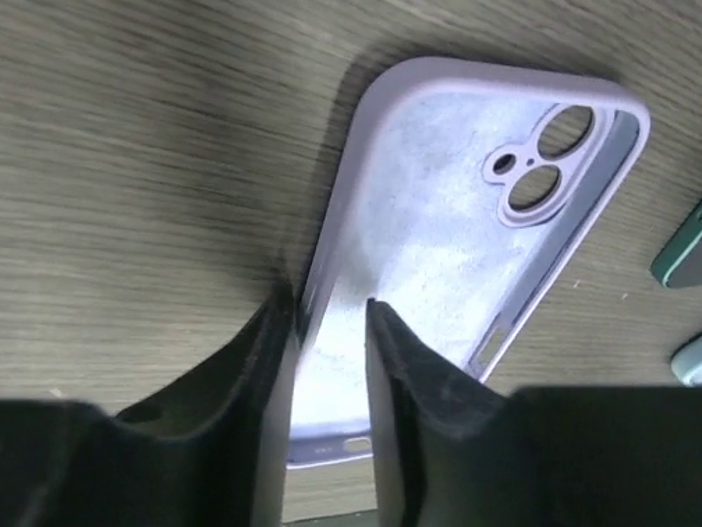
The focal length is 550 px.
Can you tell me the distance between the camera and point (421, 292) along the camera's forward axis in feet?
0.543

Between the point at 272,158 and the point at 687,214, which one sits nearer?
the point at 272,158

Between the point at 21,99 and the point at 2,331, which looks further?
the point at 2,331

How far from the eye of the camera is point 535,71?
11.8 cm

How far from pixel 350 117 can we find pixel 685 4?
83 mm

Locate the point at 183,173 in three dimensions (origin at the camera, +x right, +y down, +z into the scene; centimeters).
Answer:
(-3.4, -1.8, 11.0)

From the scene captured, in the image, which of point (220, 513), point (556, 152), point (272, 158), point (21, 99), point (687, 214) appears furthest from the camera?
point (687, 214)

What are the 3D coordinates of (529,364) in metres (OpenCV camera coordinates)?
(0.076, 0.043, 0.235)

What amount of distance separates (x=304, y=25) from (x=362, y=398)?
5.48 inches

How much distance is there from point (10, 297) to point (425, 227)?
0.327ft

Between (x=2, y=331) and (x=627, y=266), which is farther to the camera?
(x=627, y=266)

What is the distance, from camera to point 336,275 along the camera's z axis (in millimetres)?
139

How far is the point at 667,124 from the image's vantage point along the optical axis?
5.98 inches

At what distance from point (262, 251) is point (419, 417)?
7.7 centimetres

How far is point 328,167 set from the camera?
0.122 meters

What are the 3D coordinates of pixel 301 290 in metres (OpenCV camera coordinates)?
(-0.014, 0.007, 0.150)

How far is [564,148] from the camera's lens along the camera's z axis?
5.62 inches

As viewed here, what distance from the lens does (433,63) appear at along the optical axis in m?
0.107

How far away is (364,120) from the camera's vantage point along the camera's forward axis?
0.111 metres

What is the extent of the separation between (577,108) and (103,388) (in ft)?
0.475

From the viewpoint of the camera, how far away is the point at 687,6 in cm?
12.4

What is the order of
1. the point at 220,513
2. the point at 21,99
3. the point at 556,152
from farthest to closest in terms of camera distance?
1. the point at 556,152
2. the point at 21,99
3. the point at 220,513

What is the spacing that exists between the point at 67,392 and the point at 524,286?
5.51 inches
